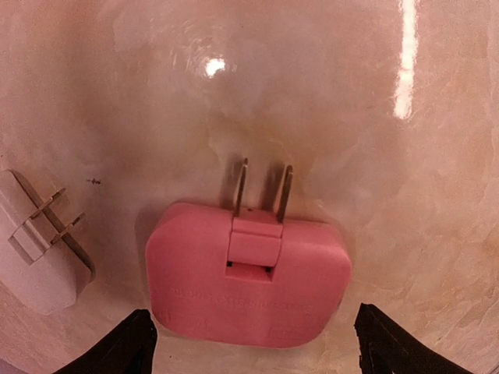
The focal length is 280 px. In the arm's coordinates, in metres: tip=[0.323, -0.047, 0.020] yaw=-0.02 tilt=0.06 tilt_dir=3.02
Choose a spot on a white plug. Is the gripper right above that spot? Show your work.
White plug: pixel (42, 272)
Going straight down, the gripper lands at: (253, 323)
Gap right in the image ≈ -0.087 m
Gap up in the image ≈ 0.018 m
Image right, in the arm's axes = (cos(yaw), sin(yaw)) = (cos(-0.02), sin(-0.02)) = (1.000, -0.020)
Image up, in the arm's axes = (-sin(yaw), cos(yaw)) = (0.020, 1.000)
Move = gap right × image right + gap up × image up = -0.087 × (1.000, -0.020) + 0.018 × (0.020, 1.000) = (-0.087, 0.020) m
New position = tip + move = (0.323, -0.047) + (-0.087, 0.020) = (0.236, -0.027) m
Length of the move = √((-0.087)² + 0.020²) = 0.089 m
Lined up (within 0.02 m)? 0.089 ≥ 0.02, so no
